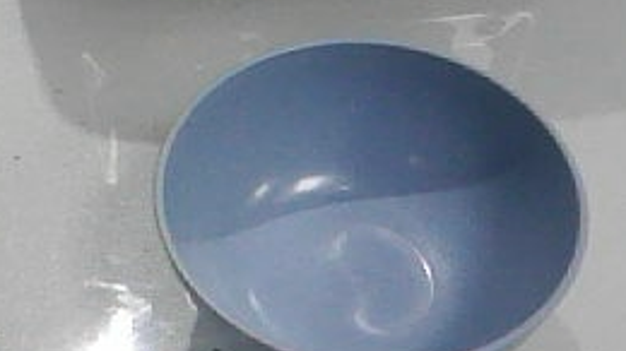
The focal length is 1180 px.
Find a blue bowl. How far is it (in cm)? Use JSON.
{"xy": [367, 205], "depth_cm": 42.9}
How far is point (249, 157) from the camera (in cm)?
42.0
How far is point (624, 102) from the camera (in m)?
0.470
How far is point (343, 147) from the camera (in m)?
0.429
